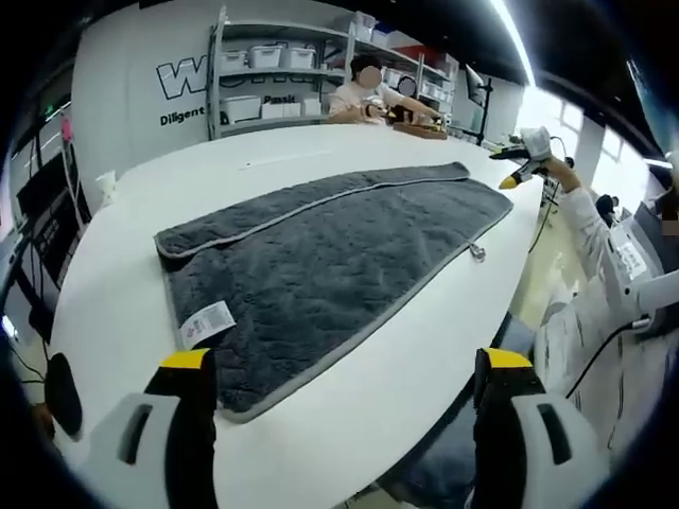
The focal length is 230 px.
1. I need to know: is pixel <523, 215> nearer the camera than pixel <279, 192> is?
No.
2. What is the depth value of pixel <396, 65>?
263.6 centimeters.
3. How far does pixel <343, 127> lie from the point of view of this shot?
109.6 centimeters.
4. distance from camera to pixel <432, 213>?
35.1 centimeters.
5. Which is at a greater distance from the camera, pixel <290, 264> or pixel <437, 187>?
Pixel <437, 187>.
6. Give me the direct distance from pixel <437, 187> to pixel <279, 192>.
33.7 centimeters.
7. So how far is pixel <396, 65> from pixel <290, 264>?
404.8 centimeters.
